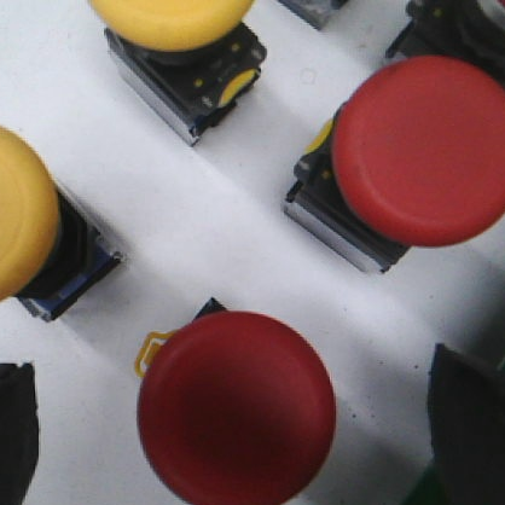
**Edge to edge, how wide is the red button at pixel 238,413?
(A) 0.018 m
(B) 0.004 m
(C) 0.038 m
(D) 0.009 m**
(C)

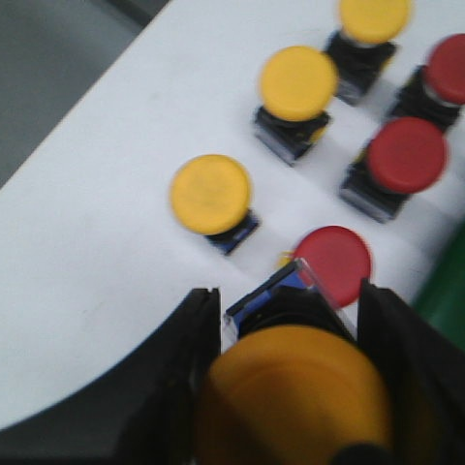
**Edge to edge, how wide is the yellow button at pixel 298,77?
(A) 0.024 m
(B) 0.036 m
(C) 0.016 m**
(B)

